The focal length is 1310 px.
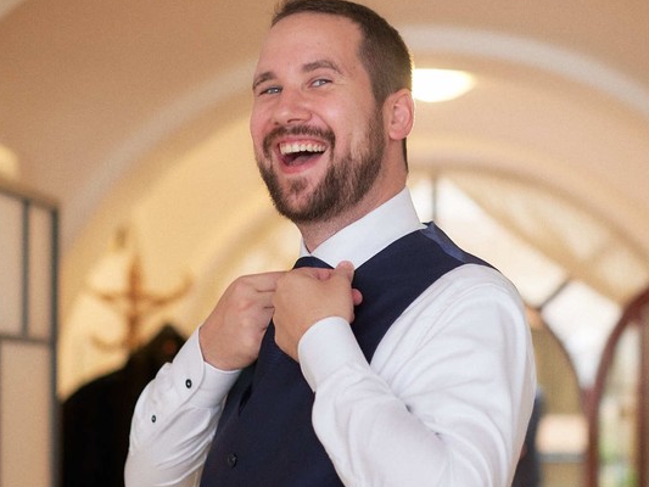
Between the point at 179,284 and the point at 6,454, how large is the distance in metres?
5.51

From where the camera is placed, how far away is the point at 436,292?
1.55m

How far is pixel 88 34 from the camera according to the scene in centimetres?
486

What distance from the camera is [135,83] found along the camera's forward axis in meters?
5.14

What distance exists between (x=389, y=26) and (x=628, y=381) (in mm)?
7370

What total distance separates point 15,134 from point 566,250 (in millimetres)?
5677

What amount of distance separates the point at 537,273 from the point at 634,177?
1413 mm

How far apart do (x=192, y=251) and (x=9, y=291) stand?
5.69 meters

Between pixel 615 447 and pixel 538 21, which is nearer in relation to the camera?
pixel 538 21

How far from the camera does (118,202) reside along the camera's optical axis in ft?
17.9

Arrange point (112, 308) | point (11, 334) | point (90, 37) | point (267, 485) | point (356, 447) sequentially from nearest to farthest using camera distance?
point (356, 447)
point (267, 485)
point (11, 334)
point (90, 37)
point (112, 308)

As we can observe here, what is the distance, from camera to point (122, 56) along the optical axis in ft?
16.3

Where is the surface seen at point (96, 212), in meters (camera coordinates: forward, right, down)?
(5.25, -0.91, -0.12)

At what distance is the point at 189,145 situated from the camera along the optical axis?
18.6 ft

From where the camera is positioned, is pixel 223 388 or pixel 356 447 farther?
pixel 223 388

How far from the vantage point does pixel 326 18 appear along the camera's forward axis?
65.6 inches

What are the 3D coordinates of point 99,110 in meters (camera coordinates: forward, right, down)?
(5.12, -0.88, -0.52)

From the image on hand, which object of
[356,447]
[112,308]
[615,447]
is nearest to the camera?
[356,447]

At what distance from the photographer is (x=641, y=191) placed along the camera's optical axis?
29.8 ft

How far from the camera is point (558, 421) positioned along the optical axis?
9816 millimetres

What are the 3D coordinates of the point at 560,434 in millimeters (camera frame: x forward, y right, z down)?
(9752, 1769, 1427)

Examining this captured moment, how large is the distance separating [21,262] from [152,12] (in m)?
1.52

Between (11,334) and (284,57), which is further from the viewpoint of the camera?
(11,334)
